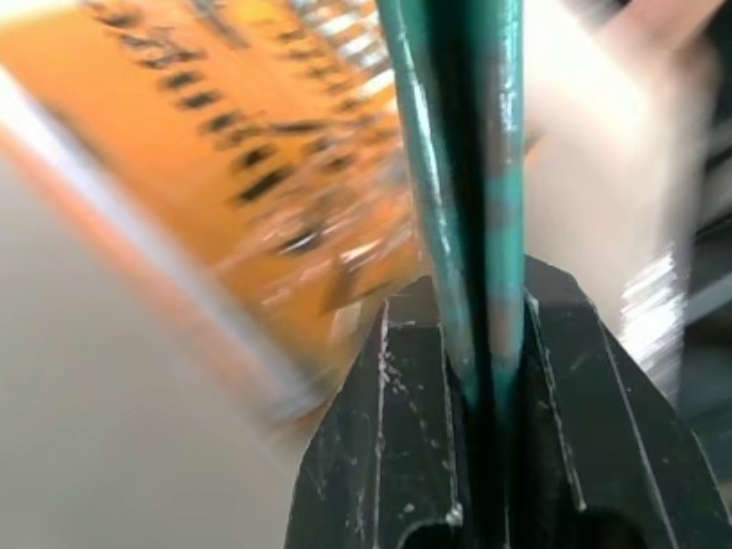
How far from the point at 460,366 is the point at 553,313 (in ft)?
0.037

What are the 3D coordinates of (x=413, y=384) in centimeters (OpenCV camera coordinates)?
(0.4, 1.0, 6.5)

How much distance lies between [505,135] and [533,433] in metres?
0.027

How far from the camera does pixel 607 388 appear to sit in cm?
6.4

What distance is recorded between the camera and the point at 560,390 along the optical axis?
63 millimetres

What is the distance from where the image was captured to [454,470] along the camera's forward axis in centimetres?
5.9

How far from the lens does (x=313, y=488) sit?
0.202 ft

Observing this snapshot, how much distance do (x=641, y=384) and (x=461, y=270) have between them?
0.065 ft

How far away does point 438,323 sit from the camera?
0.071 metres

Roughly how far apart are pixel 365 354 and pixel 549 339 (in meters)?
0.018

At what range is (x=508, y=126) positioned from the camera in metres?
0.060

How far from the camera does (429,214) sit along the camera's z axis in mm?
63

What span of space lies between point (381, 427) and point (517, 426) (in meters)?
0.016

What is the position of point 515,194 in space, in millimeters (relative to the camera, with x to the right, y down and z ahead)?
(13, -7, 62)

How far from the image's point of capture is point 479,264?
66mm

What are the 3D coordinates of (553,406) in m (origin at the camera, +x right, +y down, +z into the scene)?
(0.017, 0.012, 0.062)

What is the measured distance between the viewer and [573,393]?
0.207 feet
